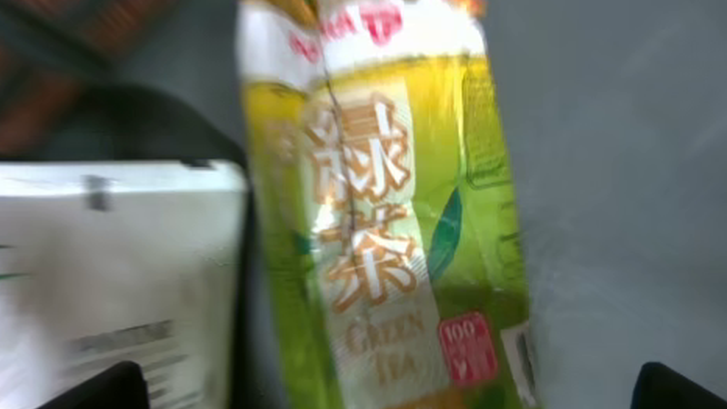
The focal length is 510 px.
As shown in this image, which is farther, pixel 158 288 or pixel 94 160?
pixel 94 160

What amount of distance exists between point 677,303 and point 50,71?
0.581 ft

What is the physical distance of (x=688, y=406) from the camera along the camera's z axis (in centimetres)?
7.1

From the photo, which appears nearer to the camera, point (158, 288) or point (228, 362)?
point (158, 288)

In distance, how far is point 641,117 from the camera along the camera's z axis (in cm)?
14.3

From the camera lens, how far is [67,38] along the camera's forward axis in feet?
0.386

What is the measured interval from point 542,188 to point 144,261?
107 millimetres

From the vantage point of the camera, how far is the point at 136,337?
0.371 ft

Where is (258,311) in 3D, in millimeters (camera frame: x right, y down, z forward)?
(-30, 31, 148)

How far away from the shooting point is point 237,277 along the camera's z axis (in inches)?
5.80

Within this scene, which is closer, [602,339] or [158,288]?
[158,288]

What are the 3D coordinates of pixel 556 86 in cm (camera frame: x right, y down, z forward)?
(5.5, -3.4, 14.3)

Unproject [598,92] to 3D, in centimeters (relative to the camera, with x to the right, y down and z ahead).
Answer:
(6.7, -3.2, 14.3)

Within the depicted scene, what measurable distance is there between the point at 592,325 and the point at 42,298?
13.9cm

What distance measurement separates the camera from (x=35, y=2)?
0.104m

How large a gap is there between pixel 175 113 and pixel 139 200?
33 mm

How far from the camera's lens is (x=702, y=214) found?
0.143 meters

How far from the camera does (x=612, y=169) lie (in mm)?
144

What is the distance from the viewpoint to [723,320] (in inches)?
5.62

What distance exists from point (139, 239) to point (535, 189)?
0.346ft

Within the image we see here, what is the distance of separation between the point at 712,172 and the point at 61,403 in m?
0.165
